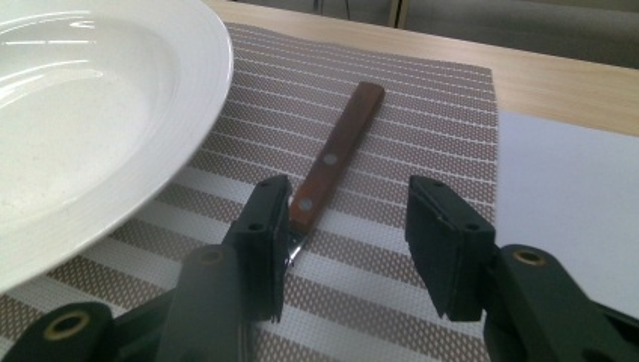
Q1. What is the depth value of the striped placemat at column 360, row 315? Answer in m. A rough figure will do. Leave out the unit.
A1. 0.12

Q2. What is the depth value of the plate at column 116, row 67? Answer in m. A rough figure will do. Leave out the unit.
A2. 0.19

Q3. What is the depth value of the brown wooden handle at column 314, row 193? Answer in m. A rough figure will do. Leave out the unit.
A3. 0.14

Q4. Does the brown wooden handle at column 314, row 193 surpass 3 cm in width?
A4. No

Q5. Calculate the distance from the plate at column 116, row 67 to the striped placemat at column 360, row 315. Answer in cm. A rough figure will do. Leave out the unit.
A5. 19

